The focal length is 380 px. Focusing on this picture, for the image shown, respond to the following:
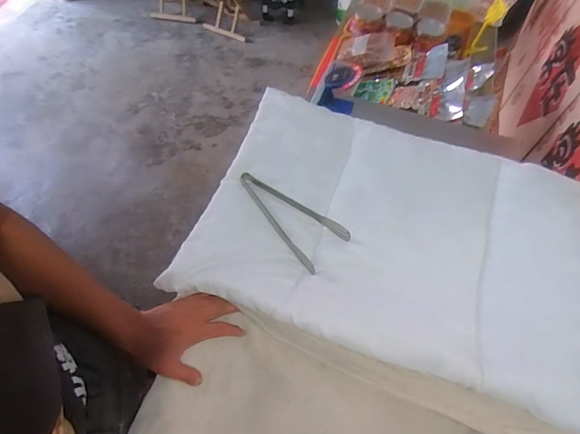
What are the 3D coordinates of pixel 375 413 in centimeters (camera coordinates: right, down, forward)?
(13.5, 31.1, 60.8)

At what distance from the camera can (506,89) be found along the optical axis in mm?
1922

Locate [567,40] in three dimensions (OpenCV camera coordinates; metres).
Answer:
(1.000, -0.637, 1.384)

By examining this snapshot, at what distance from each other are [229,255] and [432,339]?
1.161 ft

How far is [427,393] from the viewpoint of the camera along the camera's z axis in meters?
0.582

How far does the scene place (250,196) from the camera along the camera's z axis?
74.2cm

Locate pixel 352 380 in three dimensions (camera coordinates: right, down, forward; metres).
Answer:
(0.096, 0.254, 0.595)

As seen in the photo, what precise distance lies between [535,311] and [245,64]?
230.8cm

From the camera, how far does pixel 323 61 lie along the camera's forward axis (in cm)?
139.8

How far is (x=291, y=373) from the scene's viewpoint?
0.606 m

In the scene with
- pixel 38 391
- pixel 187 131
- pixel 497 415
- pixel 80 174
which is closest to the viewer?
pixel 38 391

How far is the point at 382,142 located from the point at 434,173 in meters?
0.125

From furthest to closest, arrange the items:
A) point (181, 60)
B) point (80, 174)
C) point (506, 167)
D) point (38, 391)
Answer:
point (181, 60) → point (80, 174) → point (506, 167) → point (38, 391)

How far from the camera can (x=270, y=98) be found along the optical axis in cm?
86.4

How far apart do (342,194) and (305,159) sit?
0.111 meters

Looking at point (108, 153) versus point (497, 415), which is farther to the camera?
point (108, 153)

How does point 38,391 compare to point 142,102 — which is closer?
point 38,391

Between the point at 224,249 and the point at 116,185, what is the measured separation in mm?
1477

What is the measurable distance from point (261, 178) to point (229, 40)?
226.6cm

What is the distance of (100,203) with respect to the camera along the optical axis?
184.9cm

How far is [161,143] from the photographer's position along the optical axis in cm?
213.7

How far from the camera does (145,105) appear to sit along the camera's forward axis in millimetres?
2295
